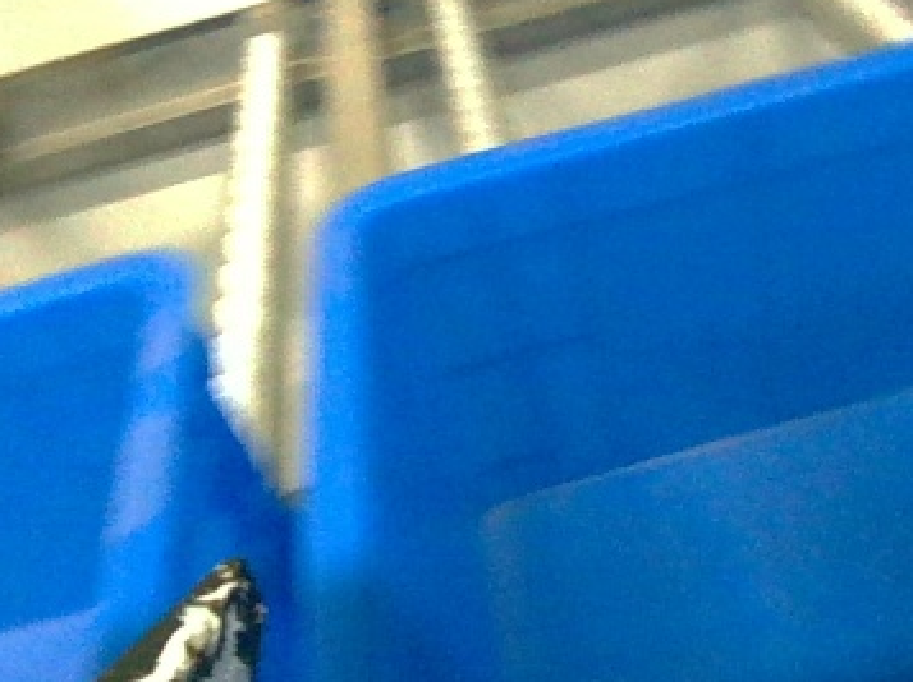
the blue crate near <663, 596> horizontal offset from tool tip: right 5cm
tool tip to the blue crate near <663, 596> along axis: 21cm
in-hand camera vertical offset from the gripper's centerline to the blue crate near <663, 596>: down 20cm
